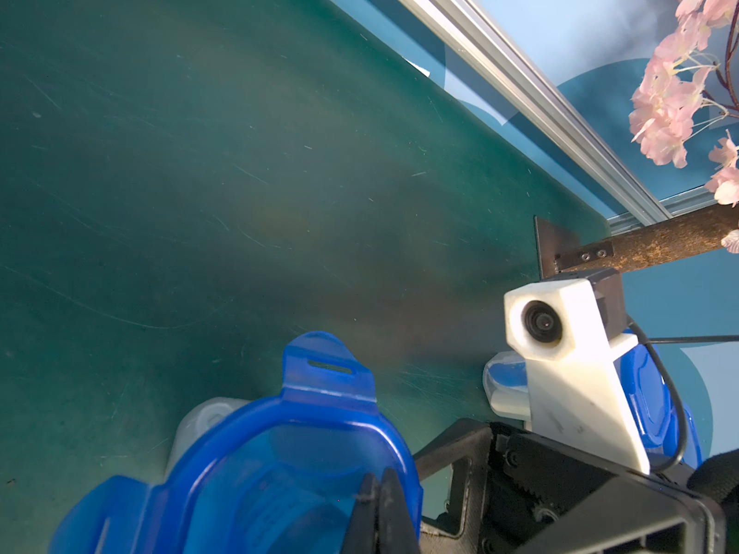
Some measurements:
I wonder if point (627, 49) is further away from the camera than point (430, 353). Return a boolean.

true

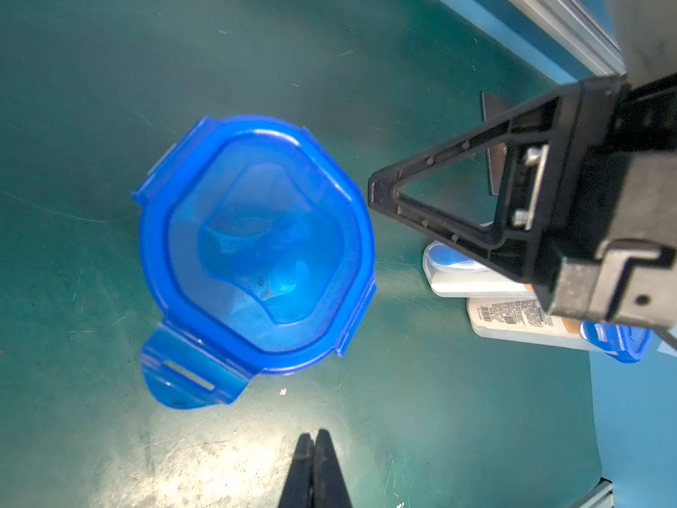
I wonder if point (215, 24) is further away from the camera than point (414, 175). Return a boolean.

true

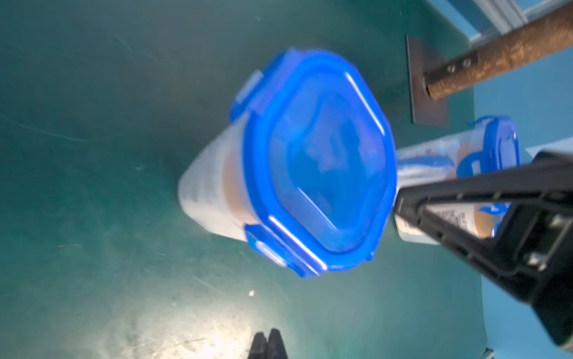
I wonder if point (452, 84) is further away from the camera than point (120, 231). Return a boolean.

true

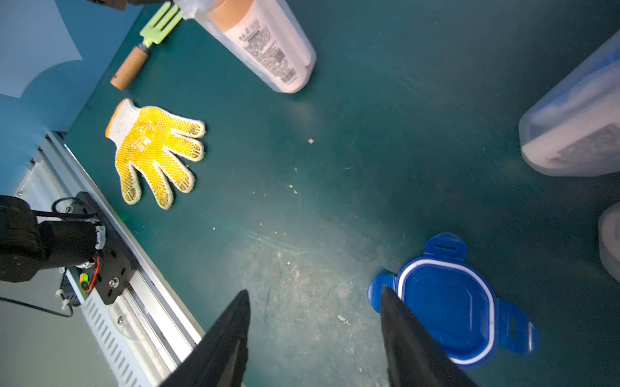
I wonder if point (79, 69) is further away from the camera than point (344, 149). Return a boolean.

true

